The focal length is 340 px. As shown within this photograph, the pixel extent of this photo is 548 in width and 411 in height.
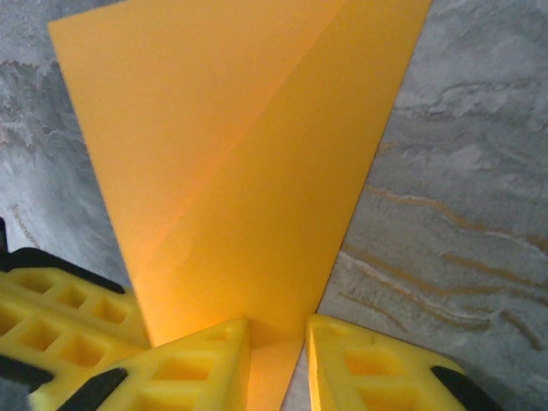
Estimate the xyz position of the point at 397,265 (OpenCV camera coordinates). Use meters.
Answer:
(0.028, 0.014, 0.077)

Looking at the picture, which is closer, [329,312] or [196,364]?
[196,364]

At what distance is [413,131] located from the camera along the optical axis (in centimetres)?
7.0

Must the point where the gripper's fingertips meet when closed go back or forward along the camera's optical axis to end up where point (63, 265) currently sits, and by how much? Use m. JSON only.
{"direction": "forward", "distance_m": 0.027}

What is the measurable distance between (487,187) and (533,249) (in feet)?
0.045

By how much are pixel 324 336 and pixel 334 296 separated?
0.015m

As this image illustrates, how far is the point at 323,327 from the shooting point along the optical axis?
0.269 ft

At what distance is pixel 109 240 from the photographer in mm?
174

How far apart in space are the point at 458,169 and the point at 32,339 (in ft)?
0.377

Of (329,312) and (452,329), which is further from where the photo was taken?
(329,312)

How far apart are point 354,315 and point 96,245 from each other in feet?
0.513

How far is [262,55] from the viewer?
0.079 m

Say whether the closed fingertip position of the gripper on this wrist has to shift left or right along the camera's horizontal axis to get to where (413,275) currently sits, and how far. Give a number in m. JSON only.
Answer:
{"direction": "right", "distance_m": 0.030}

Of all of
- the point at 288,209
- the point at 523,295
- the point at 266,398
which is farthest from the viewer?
the point at 266,398

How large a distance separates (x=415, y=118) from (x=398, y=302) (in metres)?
0.042

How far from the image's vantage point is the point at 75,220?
19.9cm

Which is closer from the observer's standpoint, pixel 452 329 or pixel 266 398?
pixel 452 329

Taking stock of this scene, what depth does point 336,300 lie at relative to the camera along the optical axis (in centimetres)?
8.9

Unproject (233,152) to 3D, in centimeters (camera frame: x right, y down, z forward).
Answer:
(-1.1, -1.4, 8.6)

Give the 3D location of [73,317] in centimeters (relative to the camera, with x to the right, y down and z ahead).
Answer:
(-6.1, 3.4, 10.0)

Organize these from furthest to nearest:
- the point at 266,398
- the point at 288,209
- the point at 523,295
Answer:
the point at 266,398
the point at 288,209
the point at 523,295

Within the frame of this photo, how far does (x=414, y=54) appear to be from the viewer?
0.067 meters

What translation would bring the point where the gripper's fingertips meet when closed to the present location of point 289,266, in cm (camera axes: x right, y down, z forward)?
(0.3, -1.9, -0.2)

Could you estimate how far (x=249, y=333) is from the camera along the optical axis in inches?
3.95

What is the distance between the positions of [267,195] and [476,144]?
4.7 centimetres

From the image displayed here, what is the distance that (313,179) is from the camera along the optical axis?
82mm

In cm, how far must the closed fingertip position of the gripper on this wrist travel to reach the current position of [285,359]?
1.6
